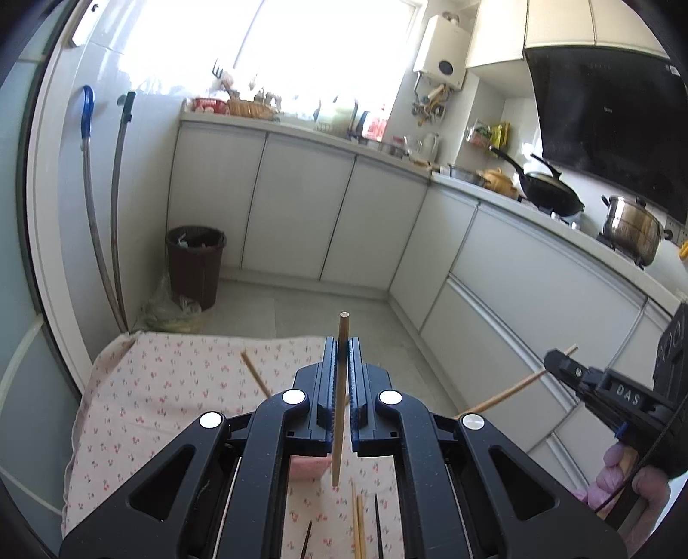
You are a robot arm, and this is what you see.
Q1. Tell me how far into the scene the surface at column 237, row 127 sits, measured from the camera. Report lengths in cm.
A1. roughly 91.0 cm

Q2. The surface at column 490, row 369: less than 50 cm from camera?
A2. no

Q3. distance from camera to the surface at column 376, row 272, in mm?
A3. roughly 1435 mm

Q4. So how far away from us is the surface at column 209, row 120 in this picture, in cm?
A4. roughly 84.6 cm

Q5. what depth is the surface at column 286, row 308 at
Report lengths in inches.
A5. roughly 48.6 in

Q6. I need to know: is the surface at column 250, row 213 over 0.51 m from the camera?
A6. yes

